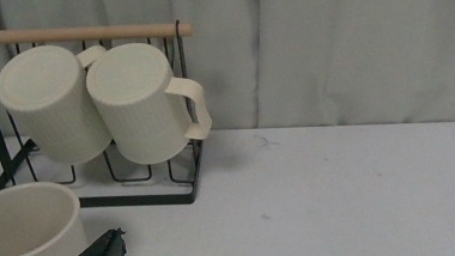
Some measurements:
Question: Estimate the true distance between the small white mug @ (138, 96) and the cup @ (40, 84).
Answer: 8.8 centimeters

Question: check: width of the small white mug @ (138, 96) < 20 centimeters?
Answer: Yes

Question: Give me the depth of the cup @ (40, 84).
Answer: 41.0 centimeters

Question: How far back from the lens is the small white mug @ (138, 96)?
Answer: 40.5 centimeters

